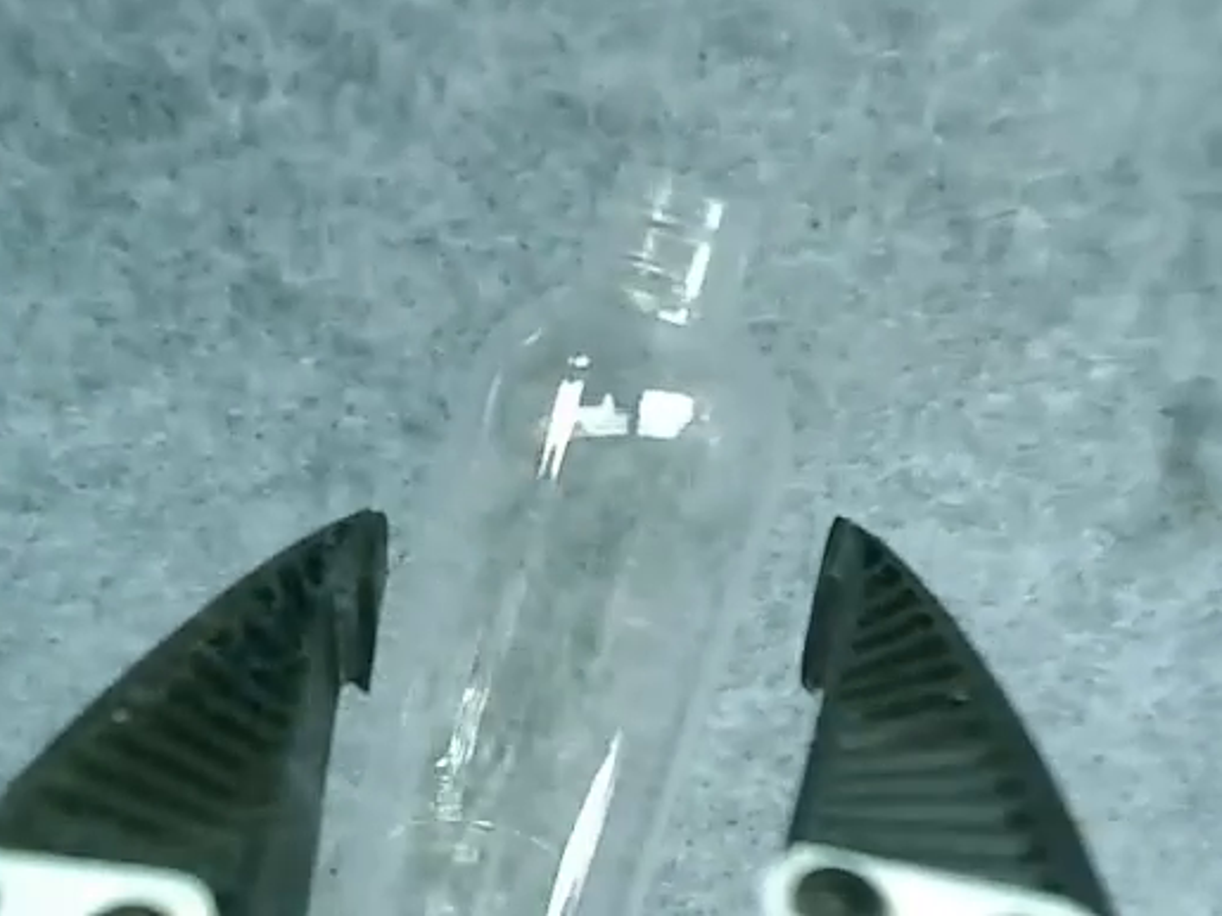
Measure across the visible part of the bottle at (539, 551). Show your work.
True size: about 5.0 cm
Edge pixels: (421, 512), (733, 616)
Apparent size = sqrt((733 - 421)^2 + (616 - 512)^2) = 329 px
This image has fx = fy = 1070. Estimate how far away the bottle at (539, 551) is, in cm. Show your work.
Depth = focal length * true size / apparent size = 1070 * 5.0 / 329 = 16.3 cm
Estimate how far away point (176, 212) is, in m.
0.141
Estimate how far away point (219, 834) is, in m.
0.081
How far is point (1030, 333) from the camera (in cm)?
15.2
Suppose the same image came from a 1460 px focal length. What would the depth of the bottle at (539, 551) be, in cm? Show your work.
Depth = focal length * true size / apparent size = 1460 * 5.0 / 329 = 22.2 cm
